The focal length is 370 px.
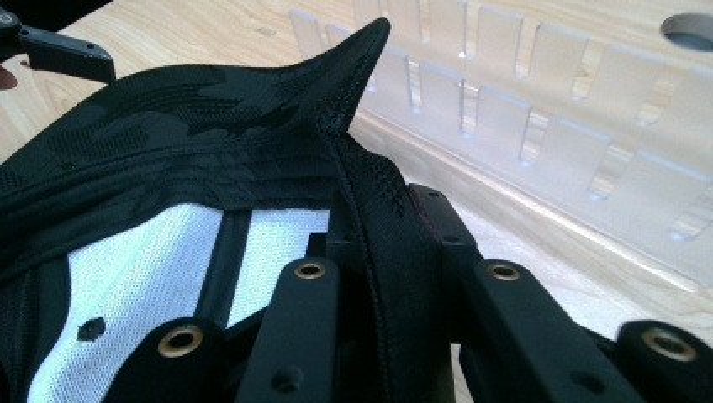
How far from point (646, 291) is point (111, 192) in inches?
11.24

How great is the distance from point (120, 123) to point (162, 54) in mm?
219

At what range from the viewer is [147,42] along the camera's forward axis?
1.261 ft

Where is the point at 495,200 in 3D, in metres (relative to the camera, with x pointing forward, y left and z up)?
(0.230, -0.088, 0.000)

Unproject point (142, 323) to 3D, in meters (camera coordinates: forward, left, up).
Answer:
(0.170, 0.100, -0.057)

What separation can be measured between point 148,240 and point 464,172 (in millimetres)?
193

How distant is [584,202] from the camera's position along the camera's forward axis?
0.201 metres

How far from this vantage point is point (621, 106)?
0.702ft

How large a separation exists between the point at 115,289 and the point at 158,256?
2.5cm

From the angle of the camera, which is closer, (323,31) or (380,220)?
(380,220)

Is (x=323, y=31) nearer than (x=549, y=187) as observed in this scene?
No

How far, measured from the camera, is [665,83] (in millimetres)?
191

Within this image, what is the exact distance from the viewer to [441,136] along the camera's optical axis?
24.6cm

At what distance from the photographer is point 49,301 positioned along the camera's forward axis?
0.178 metres

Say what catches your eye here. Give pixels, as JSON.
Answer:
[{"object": "clear slotted plastic rack", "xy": [545, 126]}]

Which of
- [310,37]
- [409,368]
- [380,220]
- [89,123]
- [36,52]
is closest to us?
[409,368]

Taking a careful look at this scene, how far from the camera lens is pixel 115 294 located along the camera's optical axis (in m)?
0.176

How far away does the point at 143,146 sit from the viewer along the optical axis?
18.9 centimetres
